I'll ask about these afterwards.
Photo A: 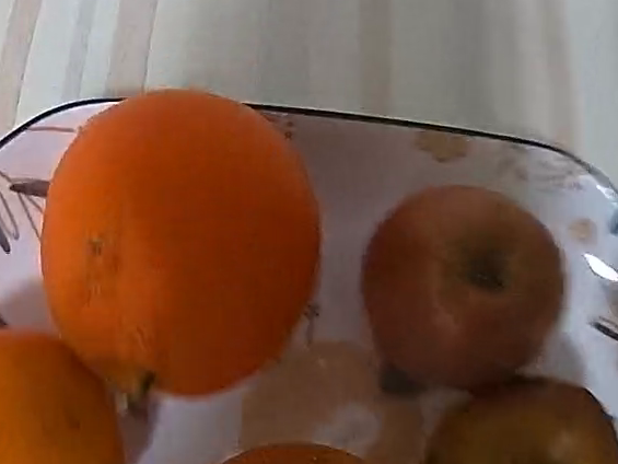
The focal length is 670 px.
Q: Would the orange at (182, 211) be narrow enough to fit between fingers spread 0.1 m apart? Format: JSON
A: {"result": true}
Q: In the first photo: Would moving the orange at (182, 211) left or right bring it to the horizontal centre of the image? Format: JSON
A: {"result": "right"}
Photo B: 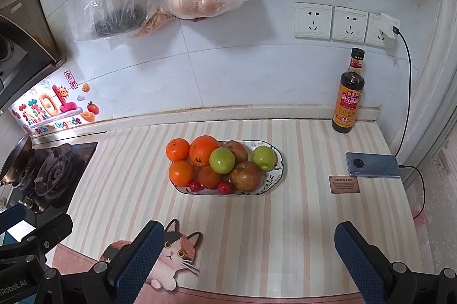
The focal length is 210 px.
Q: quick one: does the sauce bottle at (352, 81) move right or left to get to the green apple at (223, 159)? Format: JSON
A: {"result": "left"}
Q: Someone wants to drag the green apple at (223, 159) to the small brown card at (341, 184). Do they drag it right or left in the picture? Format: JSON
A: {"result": "right"}
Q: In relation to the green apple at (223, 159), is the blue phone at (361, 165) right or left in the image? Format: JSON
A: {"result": "right"}
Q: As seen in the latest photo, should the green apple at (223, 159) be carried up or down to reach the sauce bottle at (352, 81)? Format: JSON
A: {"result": "up"}
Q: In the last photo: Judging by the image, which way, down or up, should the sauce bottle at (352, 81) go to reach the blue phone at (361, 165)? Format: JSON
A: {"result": "down"}
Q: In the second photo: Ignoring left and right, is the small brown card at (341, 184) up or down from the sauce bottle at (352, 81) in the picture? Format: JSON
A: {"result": "down"}
